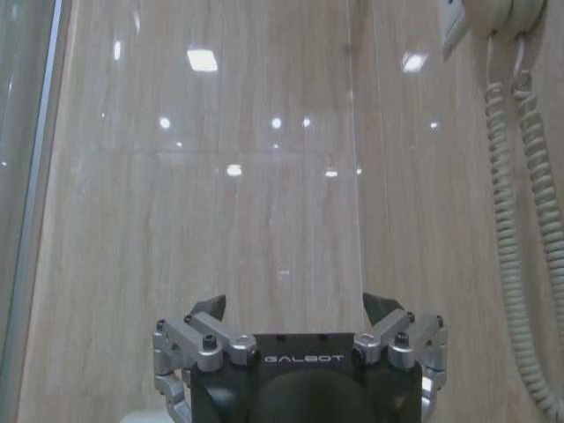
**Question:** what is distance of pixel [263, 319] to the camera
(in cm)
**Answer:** 72.2 cm

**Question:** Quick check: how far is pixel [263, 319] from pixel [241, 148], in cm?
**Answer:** 35.7 cm

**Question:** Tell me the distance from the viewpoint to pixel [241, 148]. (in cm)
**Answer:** 80.9 cm

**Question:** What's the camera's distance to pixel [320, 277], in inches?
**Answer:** 29.7 in

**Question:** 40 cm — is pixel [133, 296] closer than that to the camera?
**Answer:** no

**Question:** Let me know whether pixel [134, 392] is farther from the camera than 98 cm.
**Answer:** no

